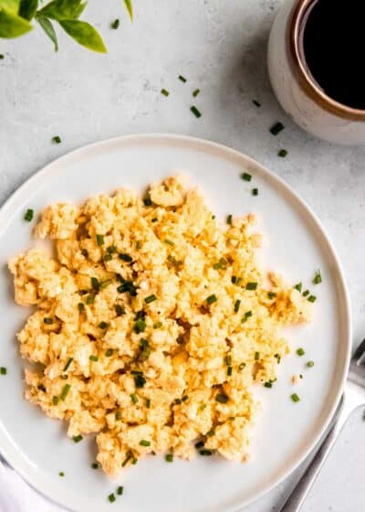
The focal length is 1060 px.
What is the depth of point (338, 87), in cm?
90.5
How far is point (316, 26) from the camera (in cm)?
90.6
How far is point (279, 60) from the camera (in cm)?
91.4
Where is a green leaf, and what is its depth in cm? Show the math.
Pixel: (84, 34)
Opposite edges: (63, 20), (106, 49)
Size in the image = sqrt((106 - 63)^2 + (49 - 20)^2) = 52 px
Actual size: about 3.0 cm
Depth = focal length * actual size / size in the image = 1060 * 3.0 / 52 = 61.2 cm
